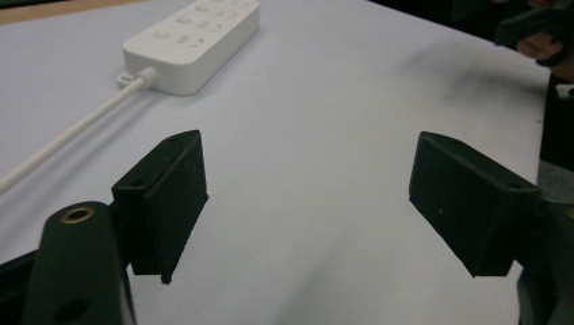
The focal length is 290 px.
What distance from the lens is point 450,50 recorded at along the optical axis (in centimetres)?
44.3

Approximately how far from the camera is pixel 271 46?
0.36 meters

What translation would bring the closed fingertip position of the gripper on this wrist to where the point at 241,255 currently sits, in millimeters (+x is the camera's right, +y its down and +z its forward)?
(-36, 50, 55)

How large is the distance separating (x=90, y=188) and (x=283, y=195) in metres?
0.12

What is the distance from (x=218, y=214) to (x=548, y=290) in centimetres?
15.5

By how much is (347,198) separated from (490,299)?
0.10m

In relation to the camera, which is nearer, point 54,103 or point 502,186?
point 502,186

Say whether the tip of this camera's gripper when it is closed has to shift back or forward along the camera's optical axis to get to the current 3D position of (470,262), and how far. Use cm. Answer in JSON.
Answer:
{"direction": "back", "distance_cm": 3.0}

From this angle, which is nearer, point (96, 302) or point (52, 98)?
point (96, 302)

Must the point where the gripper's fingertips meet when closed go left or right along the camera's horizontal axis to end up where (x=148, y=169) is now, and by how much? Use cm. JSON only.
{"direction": "left", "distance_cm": 4.7}

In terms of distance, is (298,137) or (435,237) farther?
(298,137)

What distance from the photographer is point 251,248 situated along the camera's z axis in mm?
170

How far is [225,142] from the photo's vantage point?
0.23 metres

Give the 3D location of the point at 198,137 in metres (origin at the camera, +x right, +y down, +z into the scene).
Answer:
(-0.031, -0.009, 0.101)

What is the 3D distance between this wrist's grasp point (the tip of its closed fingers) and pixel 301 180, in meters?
0.10

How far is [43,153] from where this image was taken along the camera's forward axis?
0.17 meters

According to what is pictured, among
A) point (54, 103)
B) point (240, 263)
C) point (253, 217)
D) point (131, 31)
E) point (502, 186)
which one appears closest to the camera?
point (502, 186)

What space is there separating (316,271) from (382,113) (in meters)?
0.19

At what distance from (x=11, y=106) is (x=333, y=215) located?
0.847 ft

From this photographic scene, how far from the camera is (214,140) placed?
231mm

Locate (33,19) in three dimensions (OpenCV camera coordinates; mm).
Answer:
(-307, -173, 353)

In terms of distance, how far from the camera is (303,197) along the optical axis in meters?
0.20

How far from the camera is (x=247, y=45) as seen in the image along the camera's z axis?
14.13 inches

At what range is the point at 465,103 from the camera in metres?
0.33

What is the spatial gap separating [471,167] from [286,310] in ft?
0.37

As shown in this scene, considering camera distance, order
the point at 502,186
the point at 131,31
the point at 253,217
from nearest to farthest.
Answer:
the point at 502,186, the point at 253,217, the point at 131,31

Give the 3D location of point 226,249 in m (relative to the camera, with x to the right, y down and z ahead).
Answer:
(-0.034, 0.050, 0.167)
